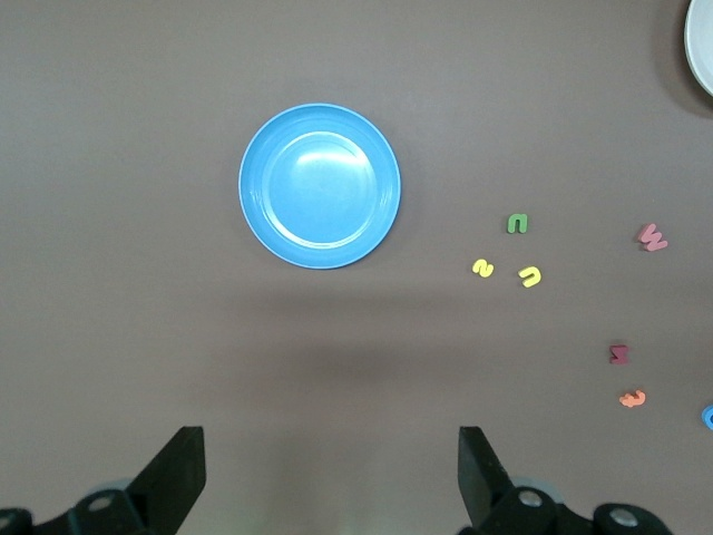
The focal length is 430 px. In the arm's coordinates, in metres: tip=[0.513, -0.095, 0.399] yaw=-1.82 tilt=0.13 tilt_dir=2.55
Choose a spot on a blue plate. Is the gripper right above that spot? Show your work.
Blue plate: pixel (321, 186)
Going straight down, the gripper lands at: (365, 255)
Error right in the picture ≈ -0.053 m
Error up in the picture ≈ 0.089 m
Picture right, in the arm's axes = (cos(yaw), sin(yaw)) = (cos(-1.82), sin(-1.82)) = (-0.247, -0.969)
Picture up, in the arm's axes = (-sin(yaw), cos(yaw)) = (0.969, -0.247)
Move = error right * picture right + error up * picture up = -0.053 * (-0.247, -0.969) + 0.089 * (0.969, -0.247) = (0.099, 0.029) m
Goal = tip + move = (0.513, -0.095) + (0.099, 0.029) = (0.612, -0.066) m
Length of the move = sqrt(0.099^2 + 0.029^2) = 0.103 m
Lined up (within 0.02 m)? 0.103 >= 0.02, so no
